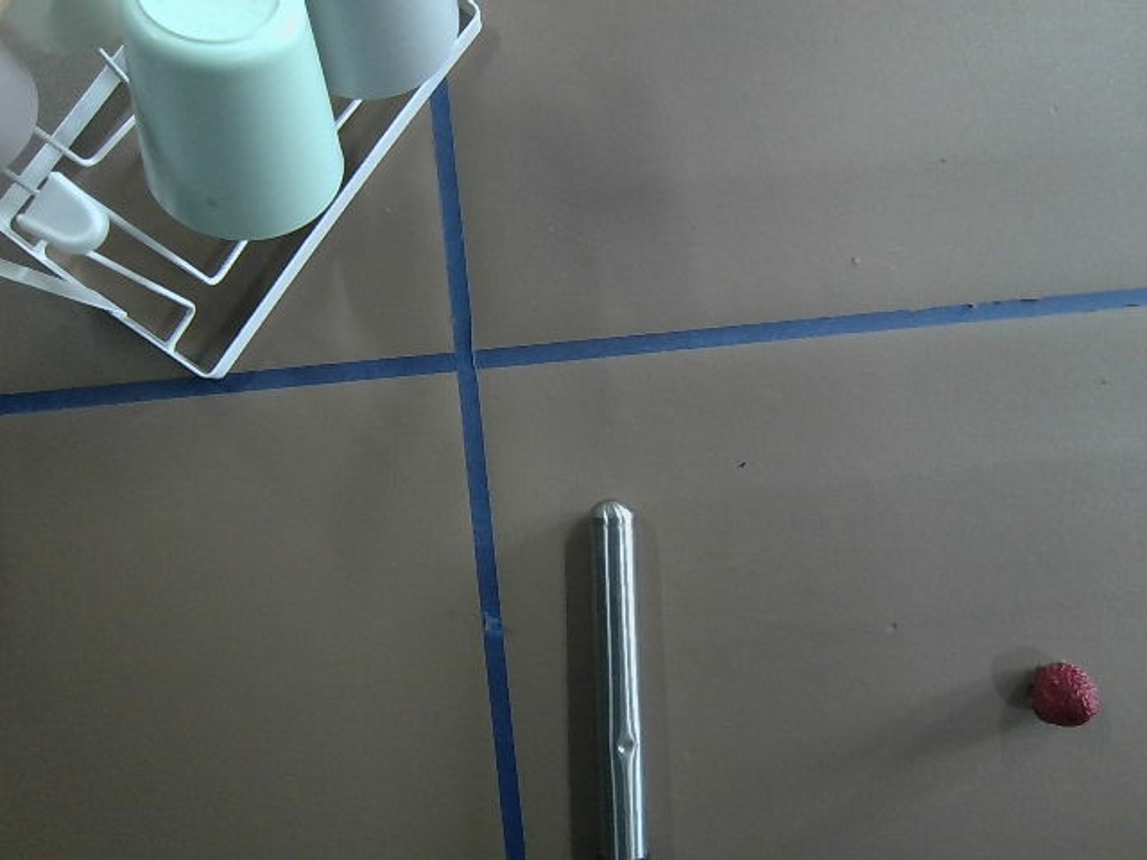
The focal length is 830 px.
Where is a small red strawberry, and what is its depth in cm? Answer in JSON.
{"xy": [1065, 694], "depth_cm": 41.0}
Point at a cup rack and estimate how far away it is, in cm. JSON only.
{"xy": [49, 210], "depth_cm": 25.9}
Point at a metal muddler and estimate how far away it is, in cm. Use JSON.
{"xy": [622, 774], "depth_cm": 40.3}
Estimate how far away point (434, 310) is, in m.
0.42
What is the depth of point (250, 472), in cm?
41.2
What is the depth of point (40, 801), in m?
0.40
